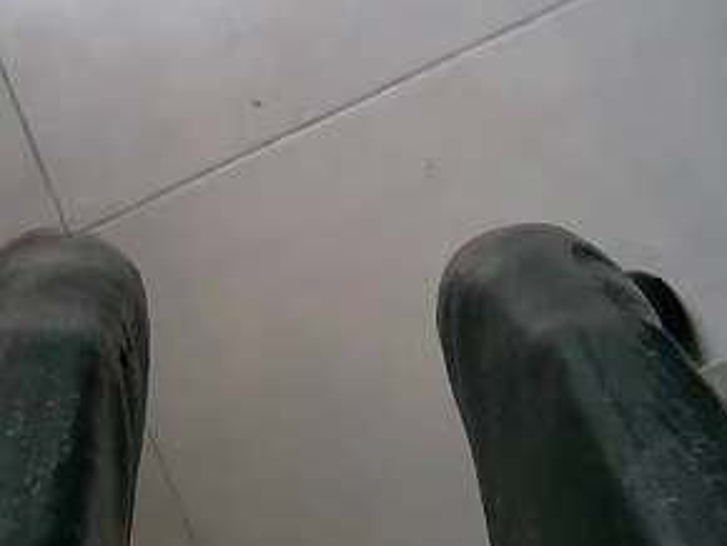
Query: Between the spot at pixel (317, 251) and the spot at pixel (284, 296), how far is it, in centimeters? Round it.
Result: About 4 centimeters.
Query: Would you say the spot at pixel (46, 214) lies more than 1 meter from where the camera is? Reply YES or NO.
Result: NO.
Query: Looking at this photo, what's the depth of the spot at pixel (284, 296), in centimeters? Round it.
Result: About 68 centimeters.
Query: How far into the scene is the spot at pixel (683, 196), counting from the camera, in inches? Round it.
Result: About 26 inches.
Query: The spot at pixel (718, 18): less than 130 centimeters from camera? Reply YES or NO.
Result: YES.
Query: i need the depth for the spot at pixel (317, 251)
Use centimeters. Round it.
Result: About 68 centimeters.
